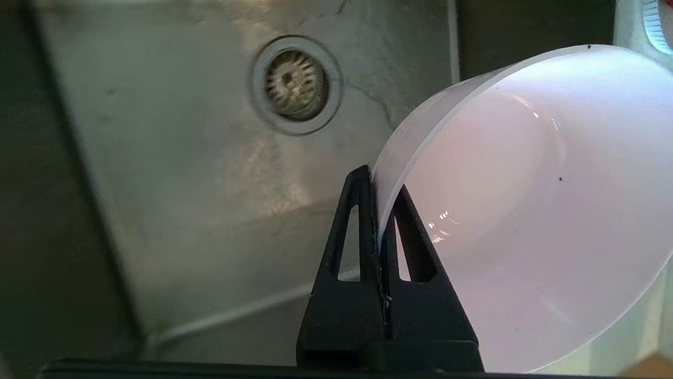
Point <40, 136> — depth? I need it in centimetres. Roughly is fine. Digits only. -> 28
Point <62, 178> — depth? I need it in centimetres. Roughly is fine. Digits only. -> 31
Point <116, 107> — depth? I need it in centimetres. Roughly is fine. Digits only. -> 34
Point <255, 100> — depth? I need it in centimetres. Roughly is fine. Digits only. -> 39
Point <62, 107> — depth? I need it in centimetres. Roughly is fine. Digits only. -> 32
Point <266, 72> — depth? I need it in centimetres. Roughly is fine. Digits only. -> 39
